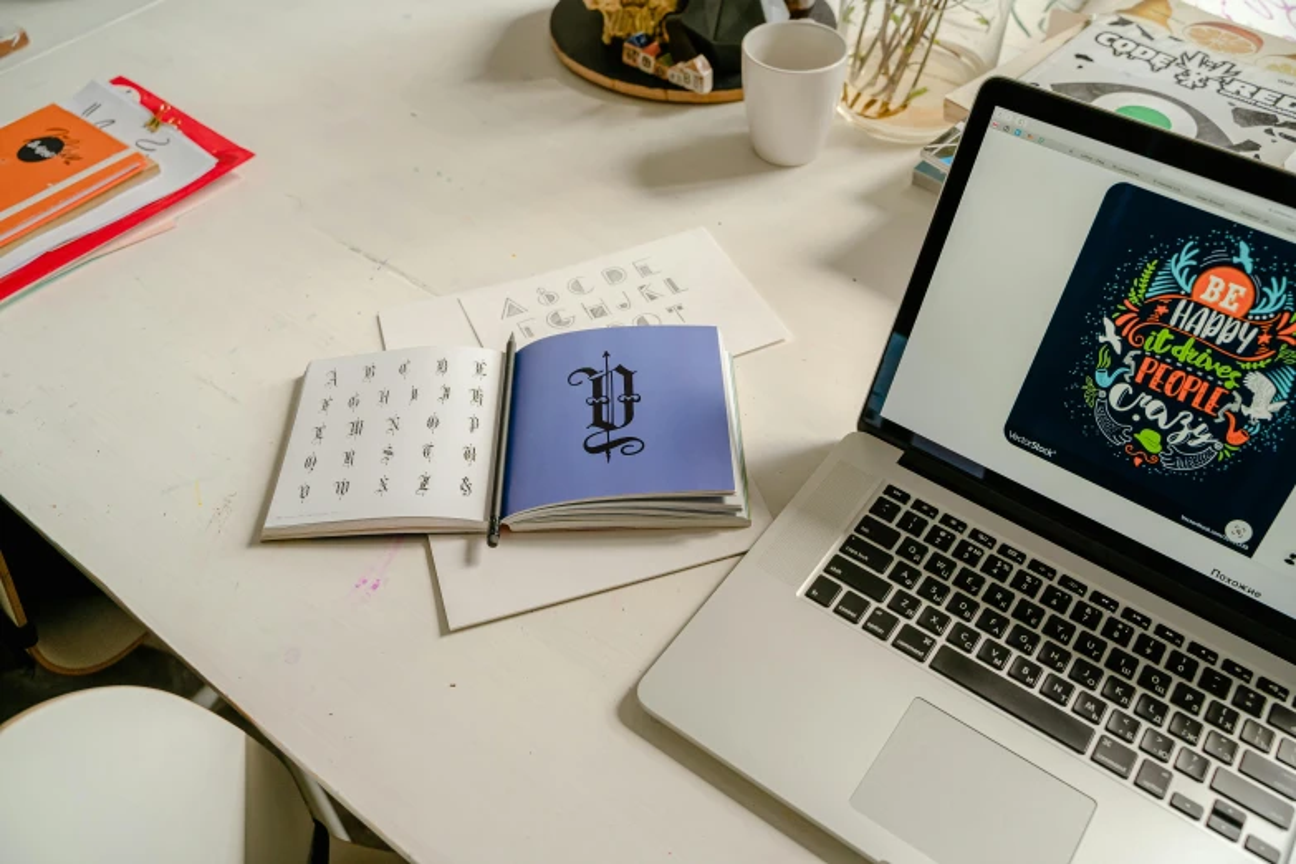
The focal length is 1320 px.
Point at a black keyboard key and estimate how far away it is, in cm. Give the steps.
Location: (1013, 699)
Opposite edges: (936, 656), (1088, 742)
Size in the image = √((1088 − 936)² + (742 − 656)²) = 175 px
Real size ≈ 9.0 cm
Depth = focal length × real size ÷ size in the image = 1320 × 9.0 ÷ 175 = 67.9 cm
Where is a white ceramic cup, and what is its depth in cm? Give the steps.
Location: (792, 88)
Opposite edges: (783, 164), (798, 22)
Size in the image = √((798 − 783)² + (164 − 22)²) = 143 px
Real size ≈ 10.6 cm
Depth = focal length × real size ÷ size in the image = 1320 × 10.6 ÷ 143 = 97.8 cm
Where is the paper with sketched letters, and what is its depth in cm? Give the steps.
Location: (631, 295)
Opposite edges: (462, 305), (763, 298)
Size in the image = √((763 − 462)² + (305 − 298)²) = 301 px
Real size ≈ 20.7 cm
Depth = focal length × real size ÷ size in the image = 1320 × 20.7 ÷ 301 = 90.8 cm
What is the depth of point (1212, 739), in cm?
66.3
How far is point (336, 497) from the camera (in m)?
0.780
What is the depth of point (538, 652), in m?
0.724
